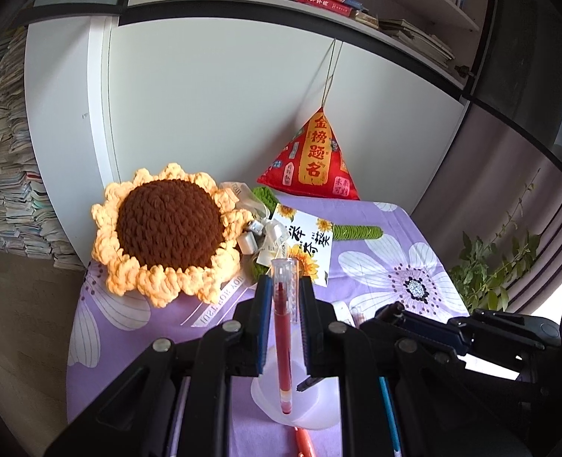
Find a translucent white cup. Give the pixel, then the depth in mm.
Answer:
[316, 407], 176 mm

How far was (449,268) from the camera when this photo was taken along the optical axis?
2.316 ft

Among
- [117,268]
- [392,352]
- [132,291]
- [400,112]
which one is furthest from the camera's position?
[400,112]

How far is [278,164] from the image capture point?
18.57 inches

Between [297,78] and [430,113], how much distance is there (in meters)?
0.44

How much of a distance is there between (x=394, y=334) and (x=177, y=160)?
0.57m

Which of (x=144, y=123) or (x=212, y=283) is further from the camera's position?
(x=144, y=123)

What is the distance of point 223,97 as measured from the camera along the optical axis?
0.43 metres

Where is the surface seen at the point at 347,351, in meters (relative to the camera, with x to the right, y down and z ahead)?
(0.022, 0.041, 0.066)

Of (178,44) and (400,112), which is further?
(400,112)

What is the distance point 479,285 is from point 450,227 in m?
0.34

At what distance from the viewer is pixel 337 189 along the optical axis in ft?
1.50

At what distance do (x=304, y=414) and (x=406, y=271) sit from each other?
0.892 feet

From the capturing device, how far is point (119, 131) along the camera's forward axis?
0.41 metres

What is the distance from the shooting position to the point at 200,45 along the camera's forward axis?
33.5cm

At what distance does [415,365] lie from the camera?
0.182ft

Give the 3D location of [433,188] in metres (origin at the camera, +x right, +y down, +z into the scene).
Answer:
(0.627, -0.164, 0.781)

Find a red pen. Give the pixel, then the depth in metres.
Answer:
(283, 340), 0.125 metres

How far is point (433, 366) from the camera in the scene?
53 millimetres
